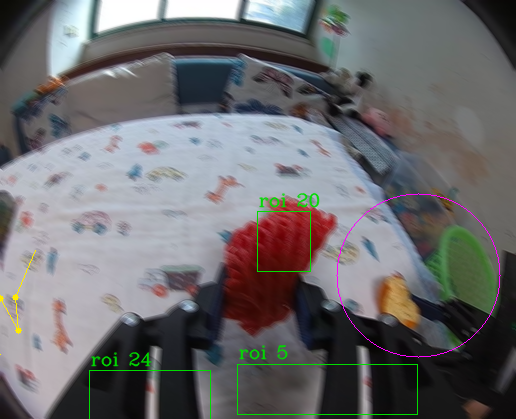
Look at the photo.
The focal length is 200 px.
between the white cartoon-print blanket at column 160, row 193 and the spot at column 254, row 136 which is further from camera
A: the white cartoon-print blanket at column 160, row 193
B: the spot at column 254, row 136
B
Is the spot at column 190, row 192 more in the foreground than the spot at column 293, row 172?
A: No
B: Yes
B
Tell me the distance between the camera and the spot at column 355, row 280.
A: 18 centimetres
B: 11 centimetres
A
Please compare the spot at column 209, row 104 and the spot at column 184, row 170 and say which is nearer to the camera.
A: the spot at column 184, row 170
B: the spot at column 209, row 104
A
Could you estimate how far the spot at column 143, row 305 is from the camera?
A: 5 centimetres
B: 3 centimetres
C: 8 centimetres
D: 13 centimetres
D
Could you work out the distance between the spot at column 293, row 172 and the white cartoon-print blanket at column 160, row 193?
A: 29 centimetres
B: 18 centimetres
B
